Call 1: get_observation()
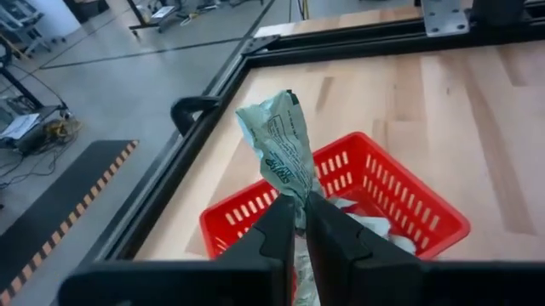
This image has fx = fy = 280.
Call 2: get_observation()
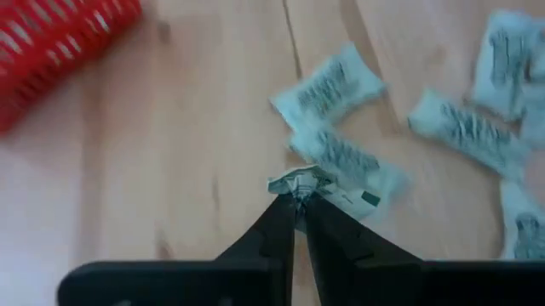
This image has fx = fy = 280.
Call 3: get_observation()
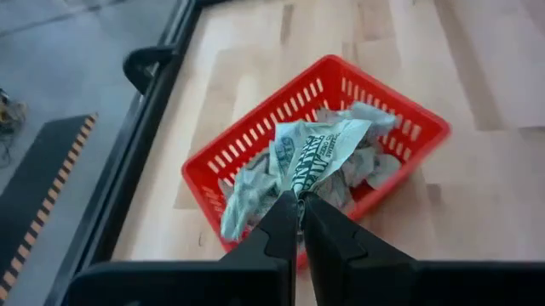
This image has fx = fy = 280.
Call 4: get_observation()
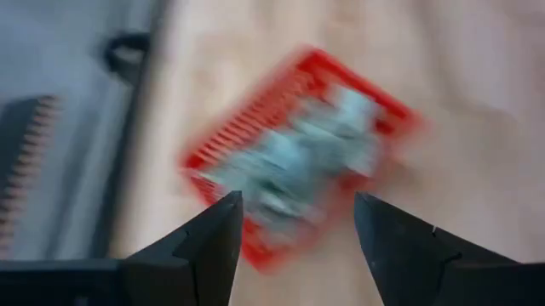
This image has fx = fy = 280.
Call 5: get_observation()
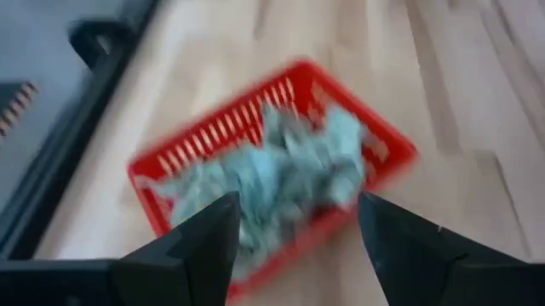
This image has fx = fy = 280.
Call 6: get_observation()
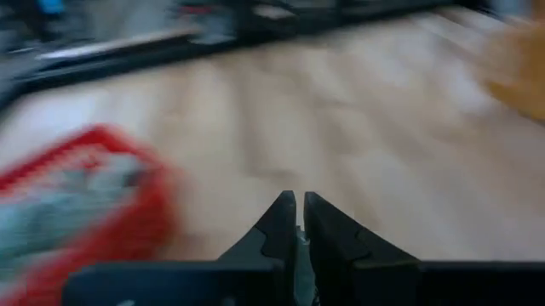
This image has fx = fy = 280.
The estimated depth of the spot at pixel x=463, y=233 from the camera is 0.18 m.
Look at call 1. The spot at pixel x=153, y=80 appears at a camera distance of 2.66 m.
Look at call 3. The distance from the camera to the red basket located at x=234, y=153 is 0.23 m.
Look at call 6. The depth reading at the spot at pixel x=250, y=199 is 0.22 m.
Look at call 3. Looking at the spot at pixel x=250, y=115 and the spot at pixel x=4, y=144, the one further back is the spot at pixel x=4, y=144.
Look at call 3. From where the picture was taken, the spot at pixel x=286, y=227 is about 0.07 m away.
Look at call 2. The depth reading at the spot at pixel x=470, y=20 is 0.16 m.
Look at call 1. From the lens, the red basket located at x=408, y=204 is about 0.20 m away.
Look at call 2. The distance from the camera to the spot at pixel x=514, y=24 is 0.14 m.
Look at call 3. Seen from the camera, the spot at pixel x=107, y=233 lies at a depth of 0.25 m.
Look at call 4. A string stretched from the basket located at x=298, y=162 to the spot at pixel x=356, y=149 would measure 0.04 m.
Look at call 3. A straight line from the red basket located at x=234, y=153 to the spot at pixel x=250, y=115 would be 0.03 m long.
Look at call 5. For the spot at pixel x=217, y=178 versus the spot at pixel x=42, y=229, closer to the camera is the spot at pixel x=217, y=178.
